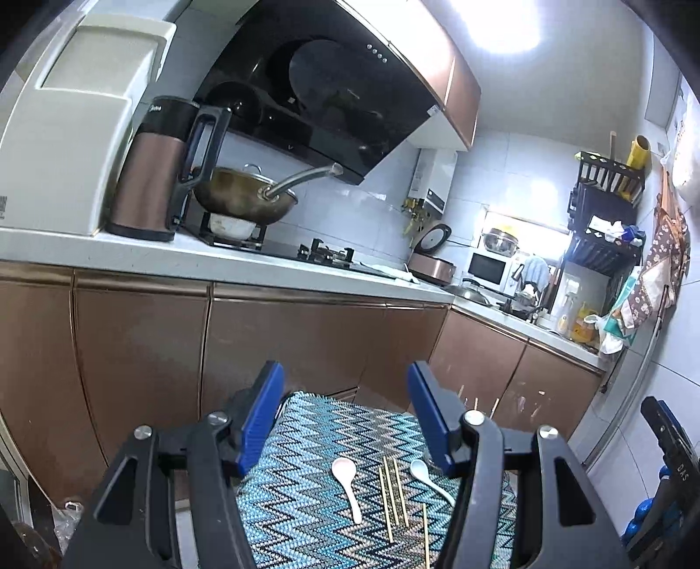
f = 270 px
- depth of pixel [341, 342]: 757 mm
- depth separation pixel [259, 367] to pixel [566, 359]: 311 mm
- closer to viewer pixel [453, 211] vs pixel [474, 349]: Pixel [474, 349]
